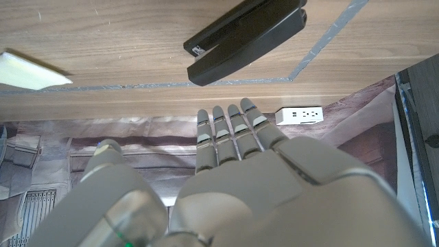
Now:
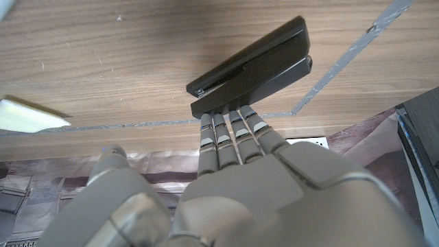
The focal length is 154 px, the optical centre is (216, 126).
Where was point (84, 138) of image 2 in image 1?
[86, 99]
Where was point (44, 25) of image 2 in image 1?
out of view
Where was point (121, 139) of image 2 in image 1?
[121, 102]
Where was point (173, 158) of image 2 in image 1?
[173, 123]
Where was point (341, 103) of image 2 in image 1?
[338, 70]
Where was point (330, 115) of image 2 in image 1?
[327, 83]
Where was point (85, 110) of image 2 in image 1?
[85, 68]
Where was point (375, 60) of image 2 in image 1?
[374, 21]
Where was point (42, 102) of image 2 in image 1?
[43, 57]
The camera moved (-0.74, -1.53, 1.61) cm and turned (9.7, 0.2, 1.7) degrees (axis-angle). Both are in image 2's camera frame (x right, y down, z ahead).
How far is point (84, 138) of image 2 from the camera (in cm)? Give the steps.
Same point in image 1: (86, 99)
Lens distortion: small
With the camera's turn undone = (86, 99) rotated by (-9.7, -0.2, -1.7) degrees = (86, 129)
Disparity in y = 129 - 138 = -9 px, too small to triangulate
Depth ≈ 40.5 cm
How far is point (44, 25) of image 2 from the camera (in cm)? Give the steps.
Same point in image 1: out of view, so can't triangulate
Depth ≈ 13.1 cm
